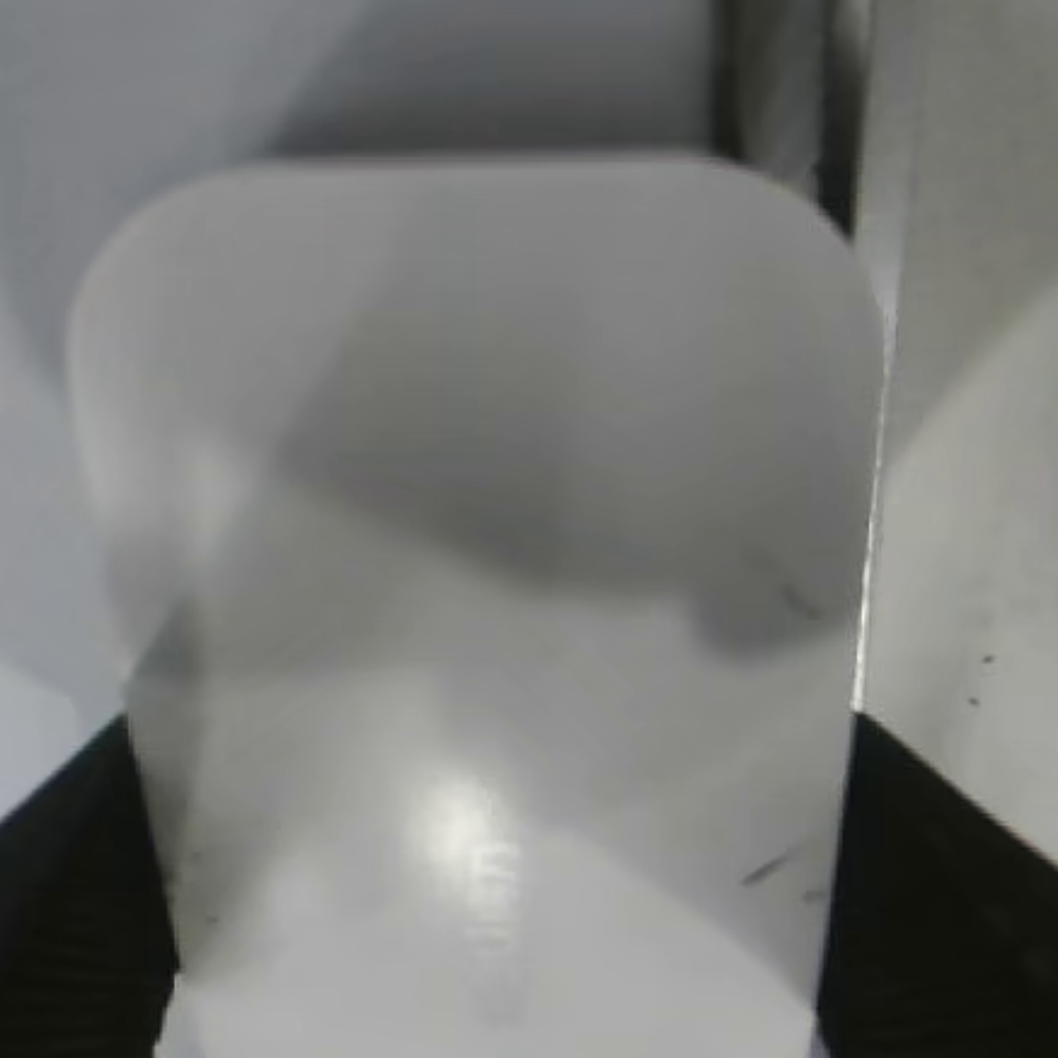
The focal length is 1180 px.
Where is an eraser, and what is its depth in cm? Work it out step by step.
Position in the image: (487, 628)
Endpoints: (146, 658), (853, 658)
Size in the image = 853 − 146 = 707 px
True size ≈ 5.7 cm
Distance from the camera = focal length × true size / size in the image = 1180 × 5.7 / 707 = 9.5 cm
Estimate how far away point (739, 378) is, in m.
0.088
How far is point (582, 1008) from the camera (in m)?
0.112
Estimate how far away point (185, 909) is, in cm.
11.0
